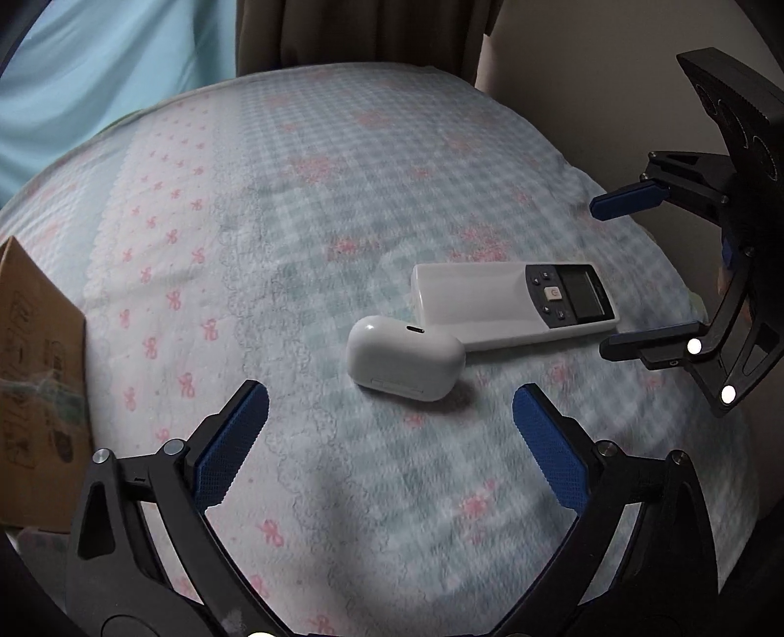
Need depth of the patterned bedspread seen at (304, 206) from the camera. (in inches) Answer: 8.7
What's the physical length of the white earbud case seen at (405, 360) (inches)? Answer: 2.2
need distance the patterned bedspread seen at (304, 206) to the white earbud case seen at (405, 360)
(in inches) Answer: 5.9
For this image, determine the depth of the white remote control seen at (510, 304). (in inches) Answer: 6.9
